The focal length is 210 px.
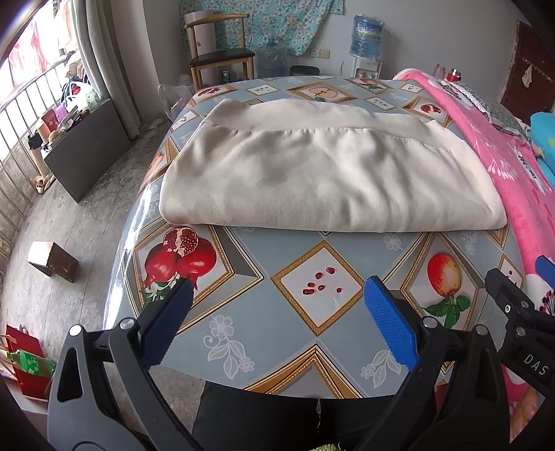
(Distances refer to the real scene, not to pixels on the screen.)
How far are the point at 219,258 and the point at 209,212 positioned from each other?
4.7 centimetres

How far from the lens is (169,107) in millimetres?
1225

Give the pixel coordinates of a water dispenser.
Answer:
[366,44]

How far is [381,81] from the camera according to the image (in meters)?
0.54

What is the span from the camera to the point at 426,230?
0.20 metres

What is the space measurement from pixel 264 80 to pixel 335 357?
0.62m

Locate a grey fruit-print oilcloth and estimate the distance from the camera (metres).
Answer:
(312, 312), 0.173 metres

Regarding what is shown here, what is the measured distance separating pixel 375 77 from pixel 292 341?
2.01 m

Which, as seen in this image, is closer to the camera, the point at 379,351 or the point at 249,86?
the point at 379,351

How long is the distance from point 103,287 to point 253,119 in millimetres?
897

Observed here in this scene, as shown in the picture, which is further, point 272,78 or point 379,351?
point 272,78

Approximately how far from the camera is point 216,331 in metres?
0.16

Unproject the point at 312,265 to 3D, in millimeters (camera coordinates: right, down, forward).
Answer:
(31, 43, 200)

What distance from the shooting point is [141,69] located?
1.01 m

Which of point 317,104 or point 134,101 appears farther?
point 134,101

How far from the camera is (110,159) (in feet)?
3.39

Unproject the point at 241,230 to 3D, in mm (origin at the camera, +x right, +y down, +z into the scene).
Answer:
(-40, 11, 225)

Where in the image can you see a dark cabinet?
(86, 149)

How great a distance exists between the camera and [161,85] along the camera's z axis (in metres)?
1.06

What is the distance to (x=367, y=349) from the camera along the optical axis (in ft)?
0.49

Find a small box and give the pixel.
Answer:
[53,262]

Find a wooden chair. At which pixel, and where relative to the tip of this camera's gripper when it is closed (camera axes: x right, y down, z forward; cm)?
[222, 52], offset (-39.9, -120.7, 97.5)

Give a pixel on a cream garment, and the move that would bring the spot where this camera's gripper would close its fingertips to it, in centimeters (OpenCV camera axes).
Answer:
[323, 170], offset (5.2, -9.4, 11.4)
